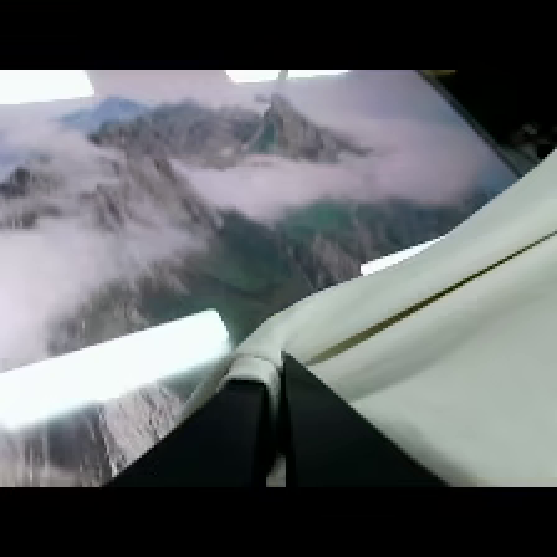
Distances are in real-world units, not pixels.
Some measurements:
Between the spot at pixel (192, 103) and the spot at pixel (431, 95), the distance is 501 mm.
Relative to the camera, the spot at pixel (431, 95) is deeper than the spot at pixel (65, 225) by 426 mm.
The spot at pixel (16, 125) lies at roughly 785 mm from the camera.
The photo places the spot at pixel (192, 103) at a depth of 921 mm.
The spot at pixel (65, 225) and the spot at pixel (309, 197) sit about 356 mm from each other.
